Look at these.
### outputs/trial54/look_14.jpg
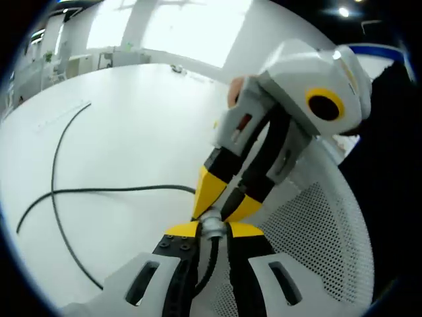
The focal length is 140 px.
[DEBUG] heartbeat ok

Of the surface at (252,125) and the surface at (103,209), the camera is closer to the surface at (252,125).
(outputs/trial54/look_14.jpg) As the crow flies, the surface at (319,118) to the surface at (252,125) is 0.052 m.
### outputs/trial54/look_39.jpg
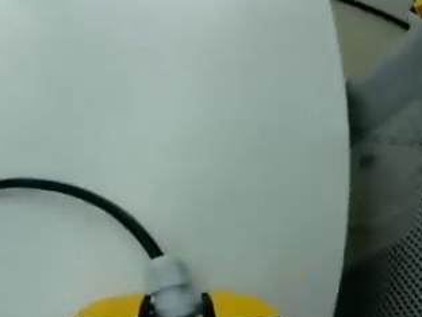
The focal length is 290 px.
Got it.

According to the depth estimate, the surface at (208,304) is 0.101 m from the camera.
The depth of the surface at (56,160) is 0.167 m.
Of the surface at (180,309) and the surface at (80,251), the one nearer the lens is the surface at (180,309).
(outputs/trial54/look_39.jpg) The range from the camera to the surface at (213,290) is 0.137 m.
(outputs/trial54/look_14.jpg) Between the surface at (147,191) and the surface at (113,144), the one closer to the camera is the surface at (147,191).
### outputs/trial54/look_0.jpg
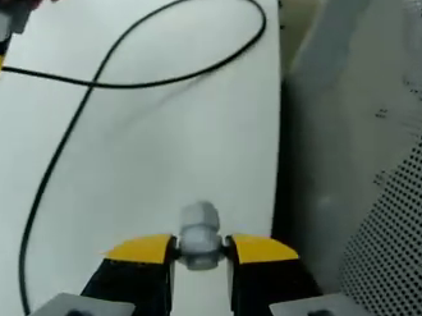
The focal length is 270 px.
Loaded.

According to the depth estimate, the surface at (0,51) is 0.187 m from the camera.
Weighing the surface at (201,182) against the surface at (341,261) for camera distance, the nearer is the surface at (341,261).
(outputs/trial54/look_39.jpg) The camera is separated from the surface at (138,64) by 0.218 m.
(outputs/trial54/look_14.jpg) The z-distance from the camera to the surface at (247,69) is 1.796 m.
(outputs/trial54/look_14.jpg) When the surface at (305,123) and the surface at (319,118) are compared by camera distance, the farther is the surface at (305,123).
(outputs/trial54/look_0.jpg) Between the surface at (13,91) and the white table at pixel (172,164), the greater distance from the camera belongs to the surface at (13,91).
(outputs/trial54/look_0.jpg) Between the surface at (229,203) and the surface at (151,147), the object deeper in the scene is the surface at (151,147).
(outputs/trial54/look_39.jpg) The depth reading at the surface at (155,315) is 0.106 m.
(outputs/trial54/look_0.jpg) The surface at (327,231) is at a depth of 0.208 m.
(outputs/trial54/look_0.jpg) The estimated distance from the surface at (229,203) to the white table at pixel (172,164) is 0.071 m.
